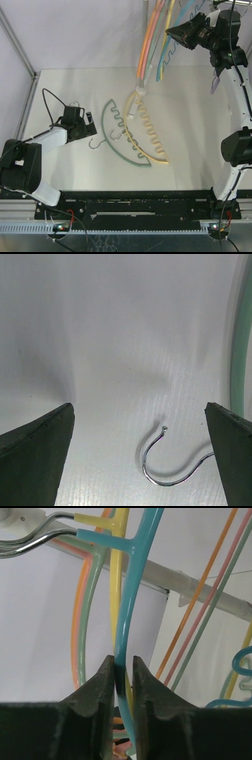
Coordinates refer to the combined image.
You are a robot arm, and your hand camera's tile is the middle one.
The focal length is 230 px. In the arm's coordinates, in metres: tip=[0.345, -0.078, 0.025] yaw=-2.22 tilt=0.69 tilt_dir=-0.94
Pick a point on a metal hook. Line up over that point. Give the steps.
Metal hook: pixel (144, 457)
Where the gripper would land: (134, 400)
Offset right in the image ~ 0.008 m
Offset up in the image ~ -0.050 m
Image right, in the arm's axes = (cos(yaw), sin(yaw)) = (cos(-2.22), sin(-2.22)) = (-0.605, -0.797)
Image up, in the arm's axes = (-sin(yaw), cos(yaw)) = (0.797, -0.605)
Move = offset right * image right + offset up * image up = 0.008 * (-0.605, -0.797) + (-0.050) * (0.797, -0.605) = (-0.045, 0.024) m
Target = tip + move = (0.345, -0.078) + (-0.045, 0.024) = (0.300, -0.054) m
Distance to move = sqrt((-0.045)**2 + 0.024**2) = 0.051 m
Already lined up (within 0.02 m)? 0.051 >= 0.02, so no
